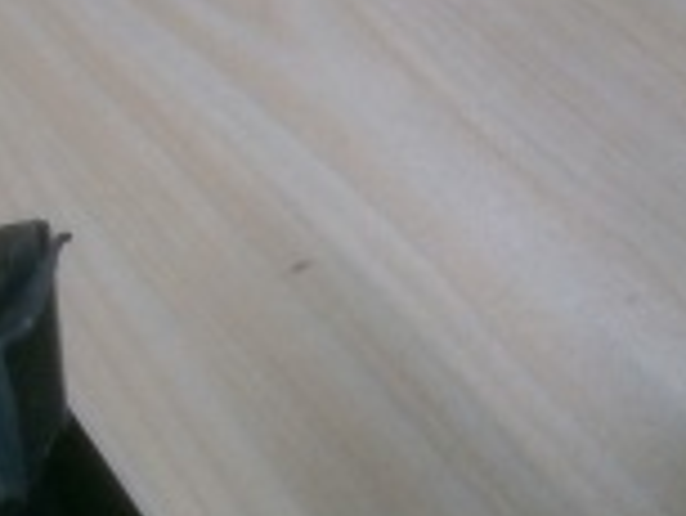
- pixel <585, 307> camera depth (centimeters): 13.5
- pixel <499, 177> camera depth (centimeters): 14.4
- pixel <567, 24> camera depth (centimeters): 15.2
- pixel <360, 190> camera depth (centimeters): 14.7
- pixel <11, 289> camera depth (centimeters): 8.5
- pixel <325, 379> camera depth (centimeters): 13.7
